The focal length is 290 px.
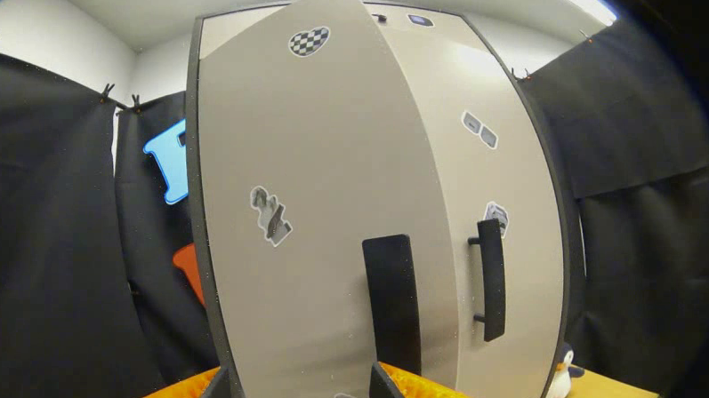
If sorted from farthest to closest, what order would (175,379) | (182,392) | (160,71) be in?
(160,71) → (175,379) → (182,392)

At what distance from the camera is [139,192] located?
798mm

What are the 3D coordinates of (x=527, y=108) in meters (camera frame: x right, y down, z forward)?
(0.272, -0.170, 0.365)

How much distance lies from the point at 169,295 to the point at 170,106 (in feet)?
2.621

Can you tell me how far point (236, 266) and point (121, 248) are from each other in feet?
2.561

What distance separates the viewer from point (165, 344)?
722mm

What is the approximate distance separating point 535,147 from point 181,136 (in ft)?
3.316

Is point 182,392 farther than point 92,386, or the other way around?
point 92,386

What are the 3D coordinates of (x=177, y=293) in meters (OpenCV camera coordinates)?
(-0.592, 0.347, 0.786)

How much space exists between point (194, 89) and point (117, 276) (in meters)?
0.763

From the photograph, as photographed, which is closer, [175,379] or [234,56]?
[234,56]

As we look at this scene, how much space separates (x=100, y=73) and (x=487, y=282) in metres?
1.845

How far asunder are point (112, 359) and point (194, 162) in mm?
779

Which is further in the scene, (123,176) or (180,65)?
(180,65)

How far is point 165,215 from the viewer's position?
82.6 cm

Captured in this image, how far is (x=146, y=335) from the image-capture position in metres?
0.695

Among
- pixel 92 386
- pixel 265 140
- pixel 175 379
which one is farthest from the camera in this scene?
pixel 175 379

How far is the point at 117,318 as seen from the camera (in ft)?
1.912

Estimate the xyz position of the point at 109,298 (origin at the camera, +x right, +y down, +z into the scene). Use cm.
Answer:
(-72.8, 31.2, 58.0)

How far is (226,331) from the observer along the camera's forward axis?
0.270 m

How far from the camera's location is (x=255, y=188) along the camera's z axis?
0.266 metres

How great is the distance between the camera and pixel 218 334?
26.8 centimetres

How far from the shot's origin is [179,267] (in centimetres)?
80.9
